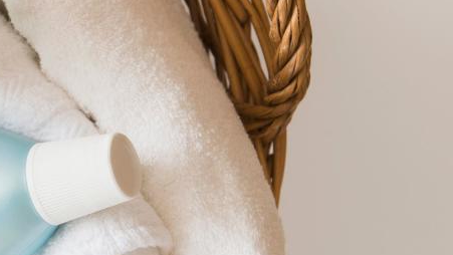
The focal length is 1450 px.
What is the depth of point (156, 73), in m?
0.74
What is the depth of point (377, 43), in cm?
99.1
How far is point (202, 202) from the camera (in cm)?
72.9
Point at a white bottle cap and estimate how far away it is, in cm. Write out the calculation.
Location: (81, 176)
Opposite edges: (28, 189), (138, 163)
Apparent size = √((138 − 28)² + (189 − 163)²) = 113 px
Actual size ≈ 5.2 cm
Distance = focal length × actual size / apparent size = 1450 × 5.2 / 113 = 66.7 cm
